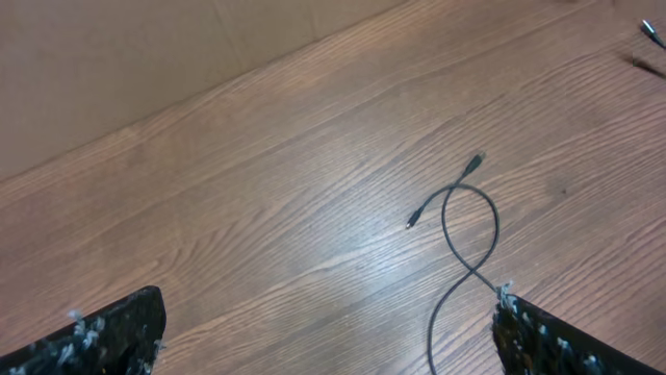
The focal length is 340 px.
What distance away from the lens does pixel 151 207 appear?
1.836ft

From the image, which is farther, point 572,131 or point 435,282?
point 572,131

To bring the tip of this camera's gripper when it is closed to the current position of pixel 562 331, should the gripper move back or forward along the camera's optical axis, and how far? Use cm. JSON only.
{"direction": "back", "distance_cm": 2.5}

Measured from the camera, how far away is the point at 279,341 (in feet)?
1.589

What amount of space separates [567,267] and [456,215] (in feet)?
0.564

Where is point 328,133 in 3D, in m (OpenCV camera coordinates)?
(-0.010, -0.092, 0.578)

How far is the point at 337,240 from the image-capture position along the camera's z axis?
0.523m

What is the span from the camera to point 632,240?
494 millimetres

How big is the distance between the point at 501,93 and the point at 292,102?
0.362m

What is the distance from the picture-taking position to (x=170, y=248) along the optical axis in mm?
536

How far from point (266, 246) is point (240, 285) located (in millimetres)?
70

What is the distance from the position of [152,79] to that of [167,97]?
0.159 feet

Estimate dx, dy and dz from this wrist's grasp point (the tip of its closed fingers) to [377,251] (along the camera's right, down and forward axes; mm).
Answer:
(66, 62, 418)

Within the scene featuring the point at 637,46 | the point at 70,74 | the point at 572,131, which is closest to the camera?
the point at 70,74

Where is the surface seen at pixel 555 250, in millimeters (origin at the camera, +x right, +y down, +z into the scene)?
(327, 92, 496)

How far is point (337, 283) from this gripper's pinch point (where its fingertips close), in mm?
422

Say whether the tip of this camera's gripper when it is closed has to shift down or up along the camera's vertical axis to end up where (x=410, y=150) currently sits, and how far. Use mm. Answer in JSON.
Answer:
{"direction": "up", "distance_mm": 96}

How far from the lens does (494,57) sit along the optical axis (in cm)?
60.2

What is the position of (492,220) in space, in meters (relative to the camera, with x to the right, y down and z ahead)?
(0.242, 0.049, 0.516)

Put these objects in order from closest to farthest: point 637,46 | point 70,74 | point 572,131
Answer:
point 70,74, point 572,131, point 637,46

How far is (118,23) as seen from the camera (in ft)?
1.475

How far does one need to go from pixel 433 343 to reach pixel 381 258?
135 millimetres

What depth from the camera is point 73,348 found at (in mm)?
63

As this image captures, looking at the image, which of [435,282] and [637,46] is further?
[637,46]

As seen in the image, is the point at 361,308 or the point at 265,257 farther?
the point at 265,257

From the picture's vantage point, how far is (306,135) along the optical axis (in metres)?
0.581

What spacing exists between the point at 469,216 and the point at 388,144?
0.564 ft
